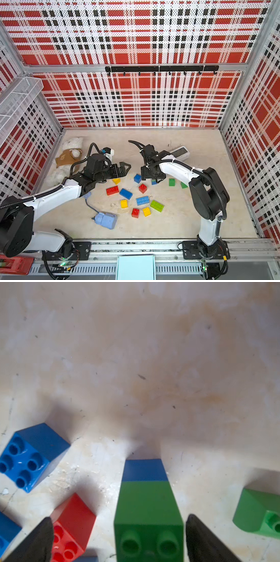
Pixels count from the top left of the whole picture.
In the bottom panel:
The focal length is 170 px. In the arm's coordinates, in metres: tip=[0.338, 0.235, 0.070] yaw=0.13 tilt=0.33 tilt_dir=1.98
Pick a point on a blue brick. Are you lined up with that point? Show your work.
Blue brick: at (143, 471)
Where the gripper would land: (117, 529)
Error right in the picture ~ 0.016 m
Error up in the picture ~ 0.020 m
Picture right, in the arm's axes = (cos(yaw), sin(yaw)) = (cos(0.13), sin(0.13)) = (0.992, 0.130)
Picture up, in the arm's axes = (-sin(yaw), cos(yaw)) = (-0.130, 0.992)
Move = error right * picture right + error up * picture up = 0.016 * (0.992, 0.130) + 0.020 * (-0.130, 0.992) = (0.013, 0.022) m
Goal = tip + move = (0.338, 0.235) + (0.013, 0.022) = (0.351, 0.257) m
Length of the move = sqrt(0.013**2 + 0.022**2) = 0.026 m
Lined up (within 0.02 m)? 0.026 >= 0.02, so no
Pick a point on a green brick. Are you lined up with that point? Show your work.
Green brick: at (147, 511)
Where the gripper would land: (117, 529)
Error right in the picture ~ 0.015 m
Error up in the picture ~ 0.017 m
Picture right, in the arm's axes = (cos(yaw), sin(yaw)) = (cos(0.13), sin(0.13)) = (0.992, 0.130)
Picture up, in the arm's axes = (-sin(yaw), cos(yaw)) = (-0.130, 0.992)
Move = error right * picture right + error up * picture up = 0.015 * (0.992, 0.130) + 0.017 * (-0.130, 0.992) = (0.013, 0.019) m
Goal = tip + move = (0.338, 0.235) + (0.013, 0.019) = (0.351, 0.254) m
Length of the move = sqrt(0.013**2 + 0.019**2) = 0.023 m
Lined up (within 0.02 m)? 0.023 >= 0.02, so no
